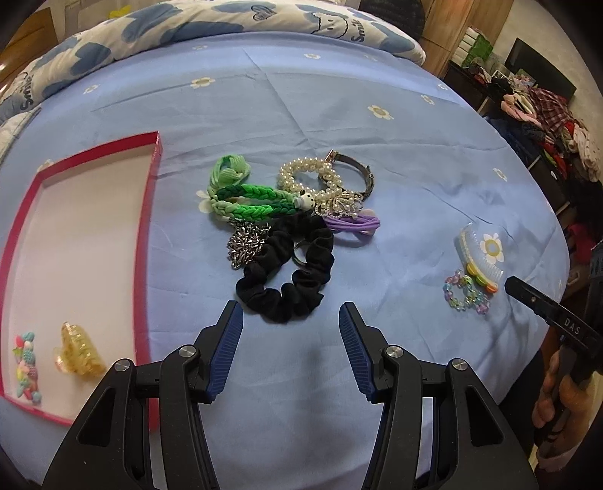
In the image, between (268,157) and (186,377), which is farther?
(268,157)

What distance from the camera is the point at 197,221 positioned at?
0.187 meters

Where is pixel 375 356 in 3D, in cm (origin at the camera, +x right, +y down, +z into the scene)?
(3.1, 4.0, 7.5)

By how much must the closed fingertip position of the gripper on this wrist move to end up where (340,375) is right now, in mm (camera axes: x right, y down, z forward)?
(34, 52, 8)

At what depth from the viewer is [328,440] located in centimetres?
11.3

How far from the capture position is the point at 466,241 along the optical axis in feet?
0.709

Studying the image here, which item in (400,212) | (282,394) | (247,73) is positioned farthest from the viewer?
(247,73)

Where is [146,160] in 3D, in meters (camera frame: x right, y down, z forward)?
(-0.166, -0.101, 0.215)

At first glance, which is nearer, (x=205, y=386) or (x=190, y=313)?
(x=205, y=386)

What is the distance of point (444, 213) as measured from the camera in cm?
24.0

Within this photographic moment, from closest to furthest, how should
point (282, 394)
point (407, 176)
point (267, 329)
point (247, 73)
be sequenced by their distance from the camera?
point (282, 394)
point (267, 329)
point (407, 176)
point (247, 73)

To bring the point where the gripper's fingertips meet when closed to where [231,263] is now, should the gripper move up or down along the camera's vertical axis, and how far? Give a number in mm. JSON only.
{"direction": "up", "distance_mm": 24}

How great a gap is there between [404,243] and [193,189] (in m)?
0.208

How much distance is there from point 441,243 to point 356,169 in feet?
0.423

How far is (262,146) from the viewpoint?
247 millimetres

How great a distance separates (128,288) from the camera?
0.482 feet

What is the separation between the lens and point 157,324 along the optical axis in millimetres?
139

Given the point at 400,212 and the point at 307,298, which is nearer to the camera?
the point at 307,298

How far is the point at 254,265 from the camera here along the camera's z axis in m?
0.152

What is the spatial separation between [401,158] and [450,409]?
31.1cm

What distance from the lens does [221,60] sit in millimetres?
382

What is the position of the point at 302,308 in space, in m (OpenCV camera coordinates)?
(0.008, 0.039, 0.151)

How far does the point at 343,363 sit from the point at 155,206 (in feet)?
0.678

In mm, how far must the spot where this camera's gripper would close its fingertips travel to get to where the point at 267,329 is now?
33

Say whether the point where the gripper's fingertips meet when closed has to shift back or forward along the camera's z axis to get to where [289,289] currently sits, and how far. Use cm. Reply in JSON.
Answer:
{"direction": "forward", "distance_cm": 2.0}

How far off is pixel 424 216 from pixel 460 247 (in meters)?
0.058

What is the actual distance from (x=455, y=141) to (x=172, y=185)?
52.1 cm
